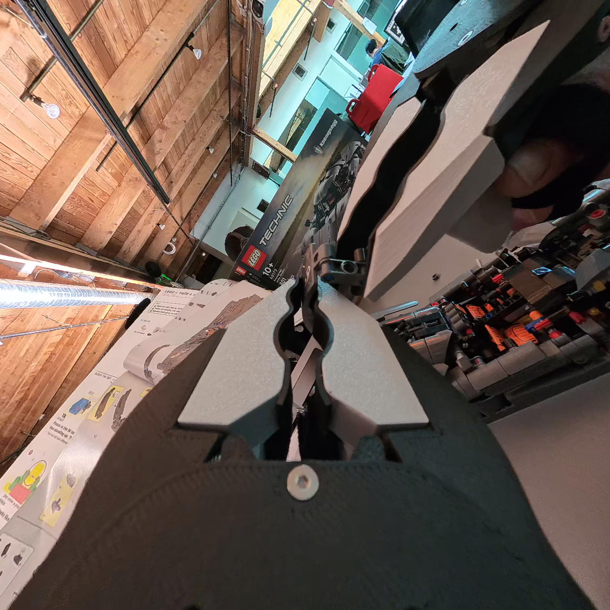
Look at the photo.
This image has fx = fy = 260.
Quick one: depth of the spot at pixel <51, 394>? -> 489.6 centimeters
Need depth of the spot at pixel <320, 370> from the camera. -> 7.8 centimeters
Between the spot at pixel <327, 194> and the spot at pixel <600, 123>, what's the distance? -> 49.2 centimeters
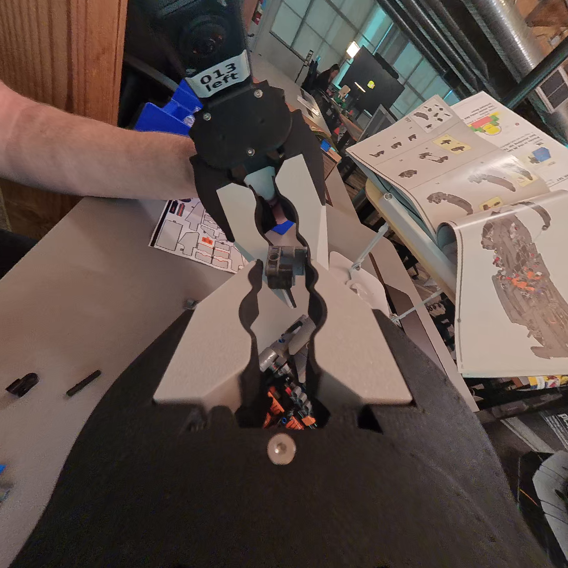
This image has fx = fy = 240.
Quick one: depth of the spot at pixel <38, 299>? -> 21.1 centimeters
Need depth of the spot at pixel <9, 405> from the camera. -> 16.7 centimeters
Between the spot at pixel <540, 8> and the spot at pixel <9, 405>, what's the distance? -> 651.7 centimeters
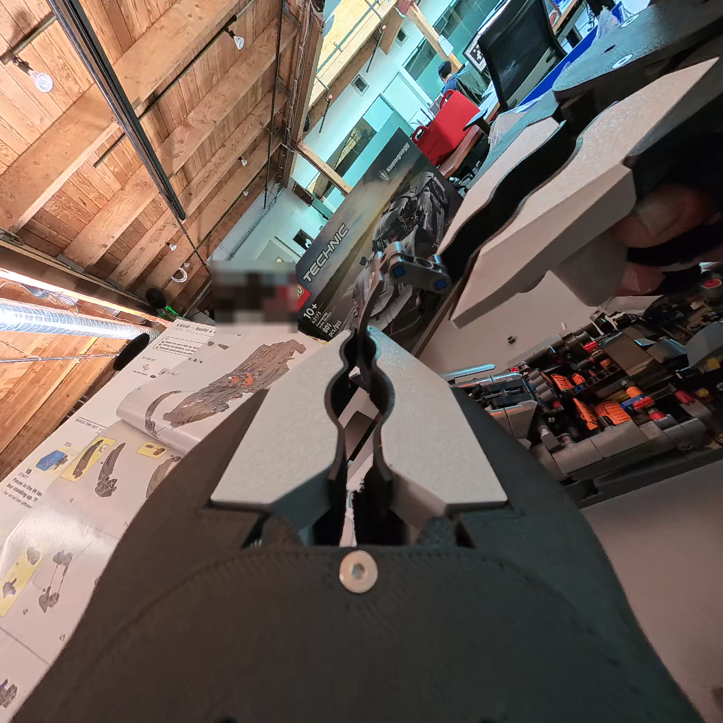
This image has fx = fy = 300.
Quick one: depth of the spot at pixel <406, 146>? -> 54.5 centimeters
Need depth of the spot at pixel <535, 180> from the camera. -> 13.0 centimeters
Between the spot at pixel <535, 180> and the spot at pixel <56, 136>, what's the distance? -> 407.1 centimeters
